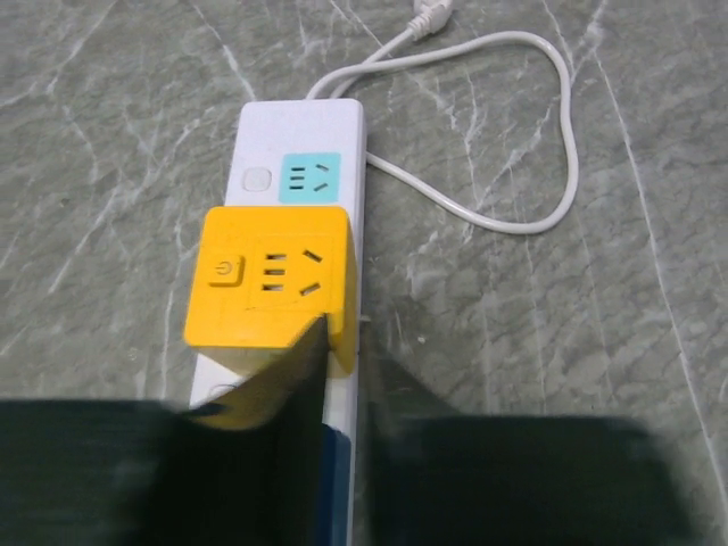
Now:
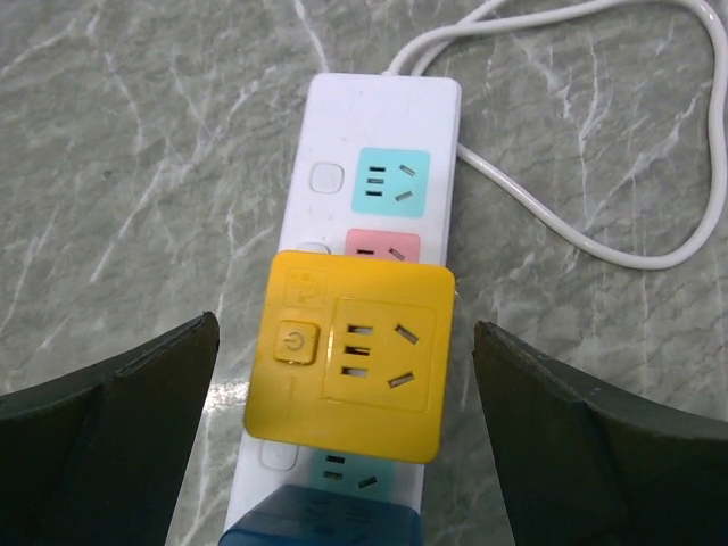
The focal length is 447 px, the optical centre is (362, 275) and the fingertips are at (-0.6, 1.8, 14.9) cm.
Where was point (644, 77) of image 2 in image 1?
[510, 95]
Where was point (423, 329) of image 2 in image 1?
[325, 250]
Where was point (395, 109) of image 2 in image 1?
[310, 124]
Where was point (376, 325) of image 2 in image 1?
[289, 252]
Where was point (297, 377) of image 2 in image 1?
[227, 296]
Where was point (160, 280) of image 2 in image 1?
[115, 285]
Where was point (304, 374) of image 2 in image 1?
[232, 293]
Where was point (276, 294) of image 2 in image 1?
[209, 238]
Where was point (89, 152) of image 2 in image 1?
[48, 186]
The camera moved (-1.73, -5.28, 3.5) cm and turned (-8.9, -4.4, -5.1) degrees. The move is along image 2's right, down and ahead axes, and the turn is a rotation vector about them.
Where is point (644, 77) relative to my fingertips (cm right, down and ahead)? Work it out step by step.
Same point in image 1: (510, 95)
Lens distortion: small
Without the rotation = (510, 95) rotated by (8.9, 4.4, 5.1) degrees = (583, 18)
Parallax in x = 583 - 644 = -61 px
Pixels from centre = 583 - 362 = 221 px
Depth = (focal length * move right - pixels from centre * move ahead) / parallax = (447 * (-1.73) - 221 * 3.5) / (-61) = (-773.31 - 773.5) / (-61) = -1546.81 / (-61) = 25.4 cm
Right of the camera ≈ 16.3 cm
Down from the camera ≈ -11.4 cm
From the fingertips = (right, down, depth) - fingertips = (16.3, -11.4, 25.4) - (-0.6, 1.8, 14.9) = (16.9, -13.2, 10.5) cm
If I closed now, would that point be between the fingertips? no
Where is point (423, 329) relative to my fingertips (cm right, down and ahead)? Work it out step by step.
Same point in image 1: (325, 250)
Lens distortion: small
Without the rotation = (325, 250) rotated by (8.9, 4.4, 5.1) degrees = (365, 178)
Parallax in y = 178 - 329 = -151 px
Pixels from centre = 178 - 275 = -97 px
Depth = (focal length * move down - pixels from centre * move ahead) / parallax = (447 * (-5.28) - (-97) * 3.5) / (-151) = (-2360.16 - (-339.5)) / (-151) = -2020.66 / (-151) = 13.4 cm
Right of the camera = (x - centre x) * depth / focal length = (423 - 362) * 13.4 / 447 = 1.8 cm
Down from the camera = (y - centre y) * depth / focal length = (329 - 275) * 13.4 / 447 = 1.6 cm
From the fingertips = (right, down, depth) - fingertips = (1.8, 1.6, 13.4) - (-0.6, 1.8, 14.9) = (2.4, -0.2, -1.5) cm
If I closed now, would that point be between the fingertips? maybe
